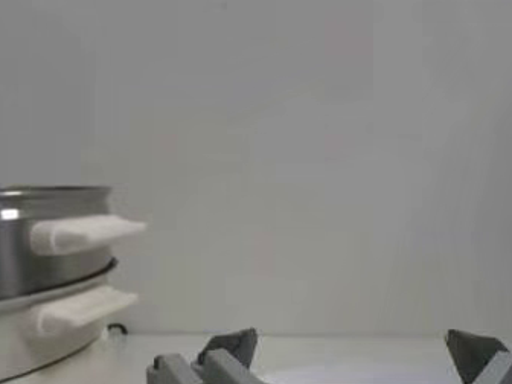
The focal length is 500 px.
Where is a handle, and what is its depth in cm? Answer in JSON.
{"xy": [69, 235], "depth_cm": 35.0}
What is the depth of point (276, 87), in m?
0.687
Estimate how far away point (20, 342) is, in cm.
34.7
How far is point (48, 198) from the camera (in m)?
0.362
